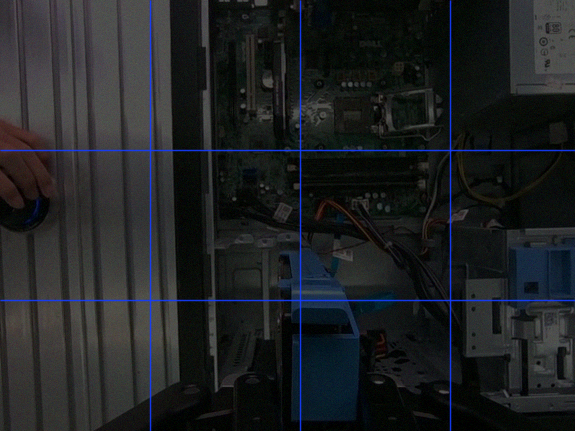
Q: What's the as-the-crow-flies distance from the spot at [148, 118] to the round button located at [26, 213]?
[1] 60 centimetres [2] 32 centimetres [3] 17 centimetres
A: [3]
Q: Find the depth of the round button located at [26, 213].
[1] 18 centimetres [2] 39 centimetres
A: [2]
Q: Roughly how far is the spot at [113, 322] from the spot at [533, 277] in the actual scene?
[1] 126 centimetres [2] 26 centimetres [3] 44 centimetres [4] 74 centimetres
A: [3]
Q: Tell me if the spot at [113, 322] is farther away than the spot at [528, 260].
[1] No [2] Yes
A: [2]
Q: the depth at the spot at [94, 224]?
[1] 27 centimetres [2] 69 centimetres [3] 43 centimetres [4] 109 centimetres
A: [3]
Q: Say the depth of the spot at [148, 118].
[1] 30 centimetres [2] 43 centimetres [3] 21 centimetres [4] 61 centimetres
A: [2]
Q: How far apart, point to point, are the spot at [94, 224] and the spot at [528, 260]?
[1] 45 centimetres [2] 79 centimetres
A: [1]
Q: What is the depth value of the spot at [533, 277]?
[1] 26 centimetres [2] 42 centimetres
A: [1]
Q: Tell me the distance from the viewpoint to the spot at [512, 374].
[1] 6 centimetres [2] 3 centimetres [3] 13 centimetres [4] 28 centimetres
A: [4]
